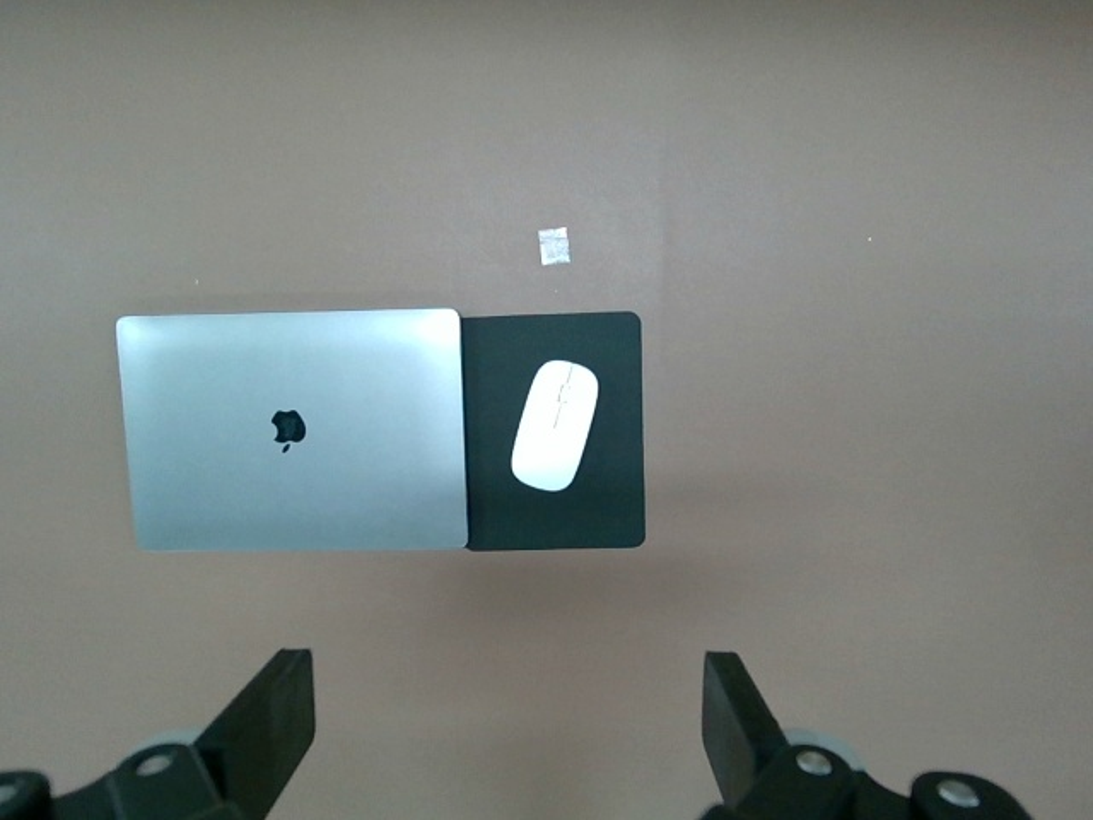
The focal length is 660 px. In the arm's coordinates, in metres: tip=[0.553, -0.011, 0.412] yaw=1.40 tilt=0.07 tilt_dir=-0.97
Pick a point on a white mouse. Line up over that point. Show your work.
White mouse: pixel (559, 409)
Where the gripper would land: (564, 423)
Gap right in the image ~ -0.004 m
Gap up in the image ~ 0.012 m
Image right, in the arm's axes = (cos(yaw), sin(yaw)) = (cos(1.40), sin(1.40)) = (0.170, 0.985)
Image up, in the arm's axes = (-sin(yaw), cos(yaw)) = (-0.985, 0.170)
Move = gap right * image right + gap up * image up = -0.004 * (0.170, 0.985) + 0.012 * (-0.985, 0.170) = (-0.013, -0.002) m
Target = tip + move = (0.553, -0.011) + (-0.013, -0.002) = (0.540, -0.013) m
Distance to move = sqrt((-0.013)**2 + (-0.002)**2) = 0.013 m
Lined up already (within 0.02 m)? 0.013 < 0.02, so yes
